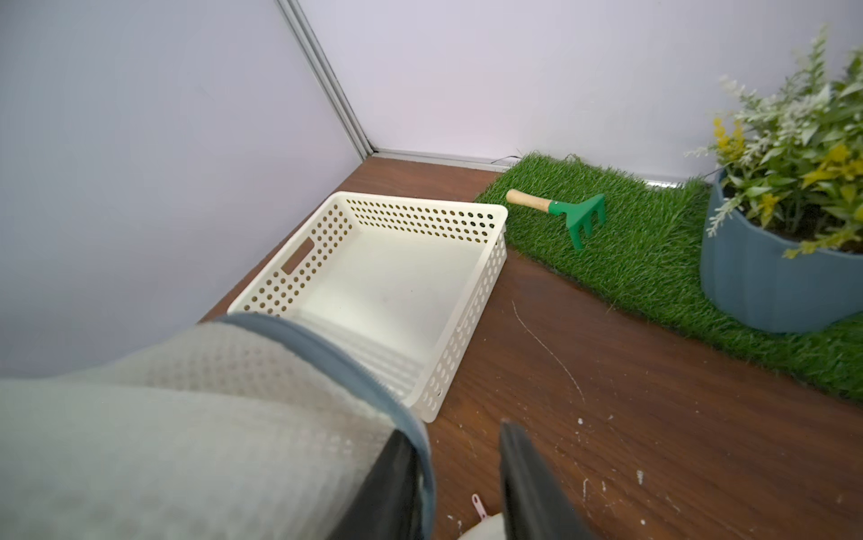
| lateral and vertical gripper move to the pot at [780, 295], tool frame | Right 27 cm; down 4 cm. |
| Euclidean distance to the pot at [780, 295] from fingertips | 31 cm. |
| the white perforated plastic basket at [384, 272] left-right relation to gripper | Left. |
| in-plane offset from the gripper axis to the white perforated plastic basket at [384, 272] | Left 11 cm; down 14 cm. |
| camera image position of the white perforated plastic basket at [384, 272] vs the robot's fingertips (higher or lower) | Higher. |
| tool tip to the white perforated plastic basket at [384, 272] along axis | 40 cm. |
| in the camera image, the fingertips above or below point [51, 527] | Above. |
